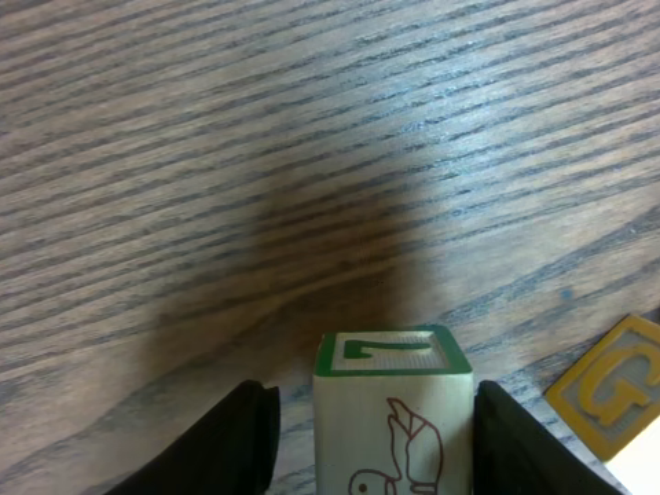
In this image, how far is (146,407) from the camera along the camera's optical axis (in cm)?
11.6

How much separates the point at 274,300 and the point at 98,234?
46mm

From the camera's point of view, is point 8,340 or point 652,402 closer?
point 652,402

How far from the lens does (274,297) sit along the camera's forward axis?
0.362 feet

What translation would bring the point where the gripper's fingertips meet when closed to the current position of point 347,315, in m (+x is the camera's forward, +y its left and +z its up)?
(0.014, 0.001, 0.017)

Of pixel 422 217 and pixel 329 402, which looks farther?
pixel 422 217

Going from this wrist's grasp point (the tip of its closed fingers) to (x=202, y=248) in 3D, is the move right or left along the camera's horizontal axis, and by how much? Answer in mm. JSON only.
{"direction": "left", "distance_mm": 36}

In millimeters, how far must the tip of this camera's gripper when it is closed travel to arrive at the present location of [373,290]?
27

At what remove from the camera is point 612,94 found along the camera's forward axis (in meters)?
0.099

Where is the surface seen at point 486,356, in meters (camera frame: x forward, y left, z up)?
(0.108, -0.039, -0.027)

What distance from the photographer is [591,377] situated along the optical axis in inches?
3.86

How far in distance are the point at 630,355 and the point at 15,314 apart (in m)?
0.146

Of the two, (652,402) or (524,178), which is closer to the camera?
(652,402)

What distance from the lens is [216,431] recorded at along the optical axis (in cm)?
7.2

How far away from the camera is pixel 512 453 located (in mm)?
68

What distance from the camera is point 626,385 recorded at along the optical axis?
0.289ft

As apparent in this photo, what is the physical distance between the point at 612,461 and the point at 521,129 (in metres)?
0.071

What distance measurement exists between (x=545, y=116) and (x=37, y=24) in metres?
0.120

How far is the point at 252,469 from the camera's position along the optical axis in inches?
3.35

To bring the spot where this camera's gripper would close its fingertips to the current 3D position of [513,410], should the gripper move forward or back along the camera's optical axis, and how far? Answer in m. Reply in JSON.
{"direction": "back", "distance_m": 0.019}

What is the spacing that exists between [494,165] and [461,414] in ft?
0.186

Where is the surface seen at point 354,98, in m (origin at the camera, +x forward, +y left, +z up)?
(0.104, -0.006, 0.035)

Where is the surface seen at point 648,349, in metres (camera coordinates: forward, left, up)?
(0.090, -0.068, -0.022)

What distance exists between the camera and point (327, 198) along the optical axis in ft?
0.351

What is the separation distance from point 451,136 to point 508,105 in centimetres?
1.5
